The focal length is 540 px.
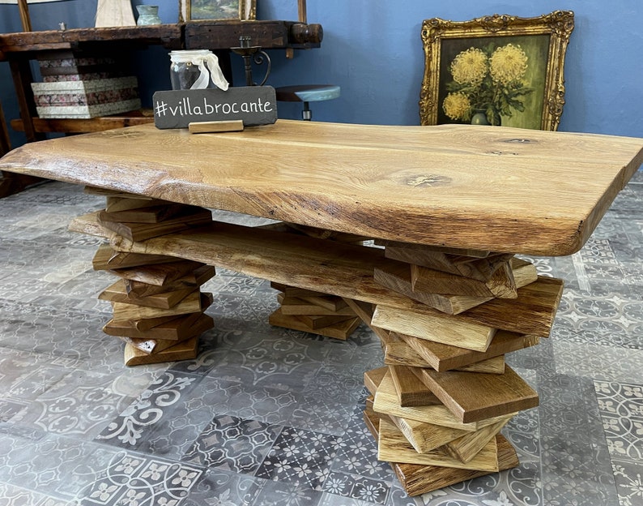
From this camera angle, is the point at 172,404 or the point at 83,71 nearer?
the point at 172,404

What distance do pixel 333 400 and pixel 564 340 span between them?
2.69 ft

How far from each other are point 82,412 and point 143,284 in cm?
40

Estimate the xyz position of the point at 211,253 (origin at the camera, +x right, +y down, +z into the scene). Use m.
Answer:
(-0.29, 0.00, 1.43)

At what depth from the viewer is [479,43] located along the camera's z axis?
3463 millimetres

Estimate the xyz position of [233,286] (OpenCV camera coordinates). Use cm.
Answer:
(-37, 14, 228)

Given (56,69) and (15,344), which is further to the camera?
(56,69)

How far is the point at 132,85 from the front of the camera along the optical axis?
153 inches

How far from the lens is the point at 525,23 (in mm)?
3322

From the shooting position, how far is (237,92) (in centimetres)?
168

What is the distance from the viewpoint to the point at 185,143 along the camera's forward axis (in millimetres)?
1500

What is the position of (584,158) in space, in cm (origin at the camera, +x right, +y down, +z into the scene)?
(58, -21, 119)

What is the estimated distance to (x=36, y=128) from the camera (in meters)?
3.74

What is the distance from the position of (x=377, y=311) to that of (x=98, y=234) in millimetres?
914

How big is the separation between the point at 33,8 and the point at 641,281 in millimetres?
4614

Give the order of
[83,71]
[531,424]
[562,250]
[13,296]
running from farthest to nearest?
[83,71], [13,296], [531,424], [562,250]

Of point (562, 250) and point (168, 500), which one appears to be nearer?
point (562, 250)

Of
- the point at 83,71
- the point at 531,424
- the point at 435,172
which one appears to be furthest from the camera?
the point at 83,71

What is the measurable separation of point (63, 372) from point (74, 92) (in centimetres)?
238

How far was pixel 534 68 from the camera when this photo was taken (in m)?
3.39

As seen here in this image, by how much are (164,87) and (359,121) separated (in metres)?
1.55

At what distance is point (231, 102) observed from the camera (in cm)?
168

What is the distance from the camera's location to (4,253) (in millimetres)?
2715
